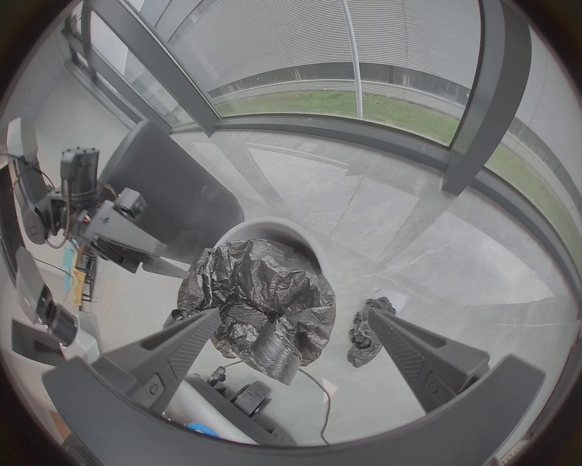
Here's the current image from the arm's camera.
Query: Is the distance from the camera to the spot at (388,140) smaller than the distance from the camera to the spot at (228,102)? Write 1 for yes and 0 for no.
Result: 1
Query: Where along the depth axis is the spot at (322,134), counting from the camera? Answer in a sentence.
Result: The range from the camera to the spot at (322,134) is 582 mm.
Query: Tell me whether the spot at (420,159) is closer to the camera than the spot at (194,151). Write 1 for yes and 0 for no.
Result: 1
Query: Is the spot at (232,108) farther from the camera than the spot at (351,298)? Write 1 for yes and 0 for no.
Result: 1
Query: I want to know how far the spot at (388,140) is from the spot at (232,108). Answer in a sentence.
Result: Between the spot at (388,140) and the spot at (232,108), the distance is 939 mm.
